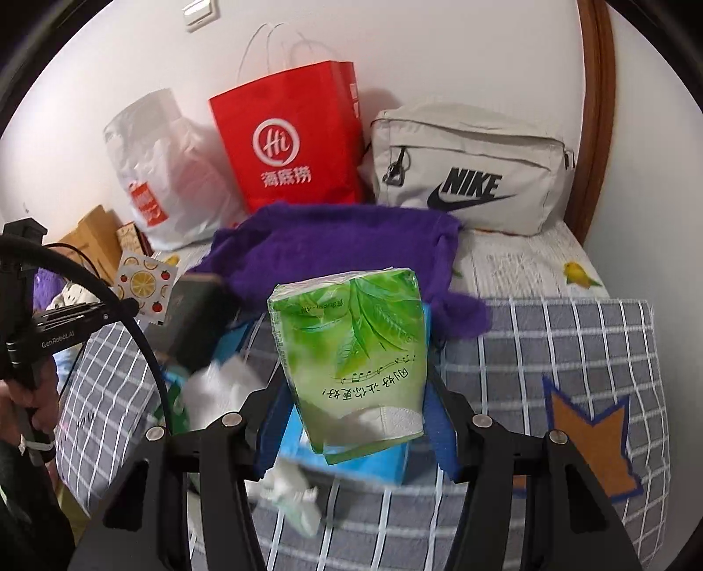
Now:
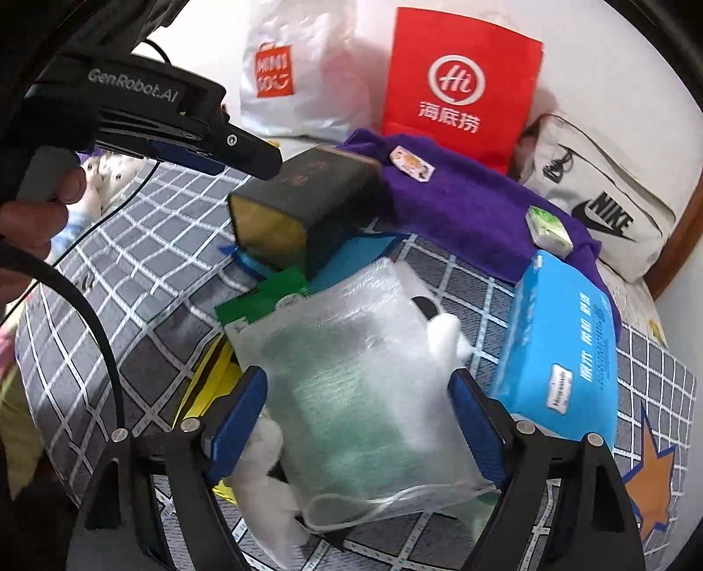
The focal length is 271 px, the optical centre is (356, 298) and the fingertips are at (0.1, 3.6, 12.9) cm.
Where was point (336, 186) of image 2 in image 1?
[187, 315]
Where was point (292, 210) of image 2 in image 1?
[161, 349]
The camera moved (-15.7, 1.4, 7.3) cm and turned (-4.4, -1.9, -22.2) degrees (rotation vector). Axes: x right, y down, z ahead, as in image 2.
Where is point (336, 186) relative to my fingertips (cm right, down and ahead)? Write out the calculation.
In image 1: (187, 315)
Lens distortion: too large to triangulate
Depth ~ 19.2 cm
Right of the camera ~ -1.5 cm
Down from the camera ~ -8.5 cm
Offset = (right, down, depth) - fingertips = (-1.5, -8.5, 19.2) - (0.1, 3.6, 12.9) = (-1.6, -12.1, 6.3) cm
Between the fingers? no
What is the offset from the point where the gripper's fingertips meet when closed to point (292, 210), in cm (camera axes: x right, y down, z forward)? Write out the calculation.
In image 1: (161, 349)
Lens distortion: too large to triangulate
Depth ~ 16.7 cm
Right of the camera ~ -4.2 cm
Down from the camera ~ -5.8 cm
Offset = (right, down, depth) - fingertips = (-4.2, -5.8, 16.7) - (0.1, 3.6, 12.9) = (-4.3, -9.4, 3.8) cm
Between the fingers? no
